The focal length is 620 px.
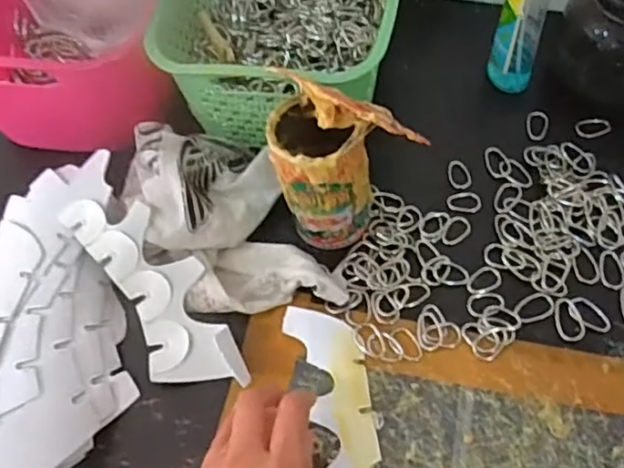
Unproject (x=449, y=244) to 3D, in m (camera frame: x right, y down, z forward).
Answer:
(0.116, 0.009, 0.507)

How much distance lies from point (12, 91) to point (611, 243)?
1.654ft

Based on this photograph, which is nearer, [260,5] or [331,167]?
[331,167]

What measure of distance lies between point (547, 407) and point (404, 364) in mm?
106

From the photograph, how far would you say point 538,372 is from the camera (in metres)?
0.45

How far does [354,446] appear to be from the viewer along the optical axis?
1.404 feet

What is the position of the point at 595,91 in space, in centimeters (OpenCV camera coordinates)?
(27.3, -13.7, 55.7)

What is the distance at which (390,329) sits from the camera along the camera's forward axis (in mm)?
474

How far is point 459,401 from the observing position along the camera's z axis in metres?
0.44

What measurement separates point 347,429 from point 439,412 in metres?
0.07

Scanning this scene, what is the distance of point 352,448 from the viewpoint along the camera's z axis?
42.8cm

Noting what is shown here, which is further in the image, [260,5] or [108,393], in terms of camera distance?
[260,5]

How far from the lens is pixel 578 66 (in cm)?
55.8

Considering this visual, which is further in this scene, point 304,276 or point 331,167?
point 304,276

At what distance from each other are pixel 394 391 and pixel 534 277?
0.14 metres

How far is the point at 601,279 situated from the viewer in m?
0.48

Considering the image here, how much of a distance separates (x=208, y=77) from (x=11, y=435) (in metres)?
0.27

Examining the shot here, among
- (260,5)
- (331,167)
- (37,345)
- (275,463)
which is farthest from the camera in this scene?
(260,5)

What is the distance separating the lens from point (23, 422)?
16.73 inches

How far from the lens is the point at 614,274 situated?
0.48m

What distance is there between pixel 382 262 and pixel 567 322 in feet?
0.50

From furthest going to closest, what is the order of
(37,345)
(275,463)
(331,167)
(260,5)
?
(260,5), (37,345), (331,167), (275,463)

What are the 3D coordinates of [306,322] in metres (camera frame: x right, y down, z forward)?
(-0.002, 0.066, 0.476)
